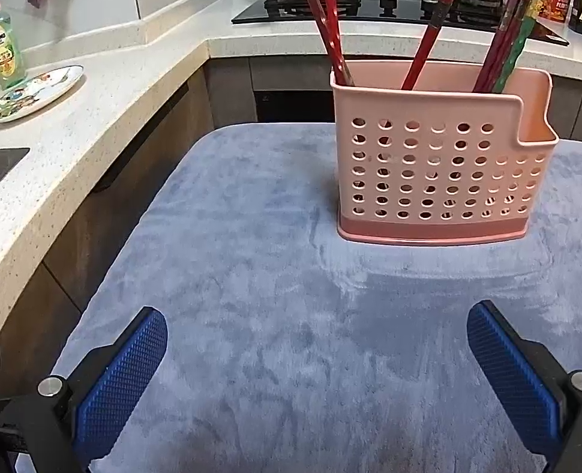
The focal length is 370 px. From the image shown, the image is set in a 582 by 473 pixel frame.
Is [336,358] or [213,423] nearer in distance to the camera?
[213,423]

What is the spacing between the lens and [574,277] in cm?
25.8

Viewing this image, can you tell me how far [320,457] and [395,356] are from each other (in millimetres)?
89

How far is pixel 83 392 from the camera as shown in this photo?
0.236ft

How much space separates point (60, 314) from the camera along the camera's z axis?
0.34m

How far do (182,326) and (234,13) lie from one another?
77.1cm

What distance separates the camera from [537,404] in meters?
0.06

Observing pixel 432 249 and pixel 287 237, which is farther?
pixel 287 237

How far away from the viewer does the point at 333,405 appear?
226 millimetres

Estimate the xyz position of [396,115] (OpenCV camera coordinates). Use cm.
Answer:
(7.1, -8.1, 23.3)

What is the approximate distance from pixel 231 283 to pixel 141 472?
17.1 centimetres

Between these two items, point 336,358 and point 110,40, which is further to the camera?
point 110,40

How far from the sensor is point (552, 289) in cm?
25.6

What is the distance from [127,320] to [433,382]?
9.51 inches

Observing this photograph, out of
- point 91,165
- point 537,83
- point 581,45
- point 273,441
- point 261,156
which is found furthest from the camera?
point 581,45

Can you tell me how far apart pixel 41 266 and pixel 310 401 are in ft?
0.94

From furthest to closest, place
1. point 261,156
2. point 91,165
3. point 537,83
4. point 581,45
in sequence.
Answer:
1. point 581,45
2. point 261,156
3. point 91,165
4. point 537,83

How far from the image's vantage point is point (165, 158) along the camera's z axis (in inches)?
22.08

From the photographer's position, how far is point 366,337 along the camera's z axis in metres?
0.26

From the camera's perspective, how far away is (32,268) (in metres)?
0.28

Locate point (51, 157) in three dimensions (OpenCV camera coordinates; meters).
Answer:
(-0.278, -0.082, 0.353)

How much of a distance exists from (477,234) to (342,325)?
14.9cm

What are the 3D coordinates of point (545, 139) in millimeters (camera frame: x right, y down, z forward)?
(213, -76, 247)
